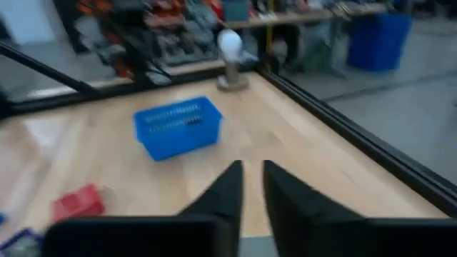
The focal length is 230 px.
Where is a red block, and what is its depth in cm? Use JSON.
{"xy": [80, 203], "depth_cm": 32.1}
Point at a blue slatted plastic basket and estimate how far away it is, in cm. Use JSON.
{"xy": [175, 117], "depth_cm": 50.6}
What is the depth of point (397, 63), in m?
3.094
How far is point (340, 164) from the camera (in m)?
0.390
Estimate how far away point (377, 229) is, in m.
0.033
